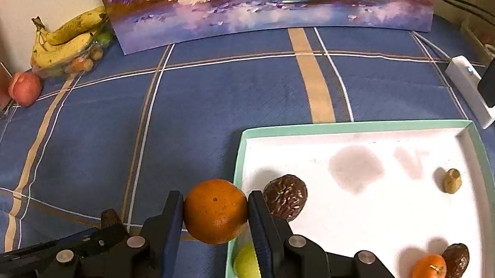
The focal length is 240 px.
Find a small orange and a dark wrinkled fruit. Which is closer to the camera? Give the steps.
Small orange: pixel (215, 206), depth ~ 11.3 cm
Dark wrinkled fruit: pixel (286, 194), depth ~ 17.4 cm
Depths: 11.3 < 17.4
Closer: small orange
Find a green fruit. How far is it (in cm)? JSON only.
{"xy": [245, 263], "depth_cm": 15.0}
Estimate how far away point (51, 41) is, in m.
0.394
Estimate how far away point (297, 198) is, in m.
0.172
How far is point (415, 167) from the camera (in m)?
0.177
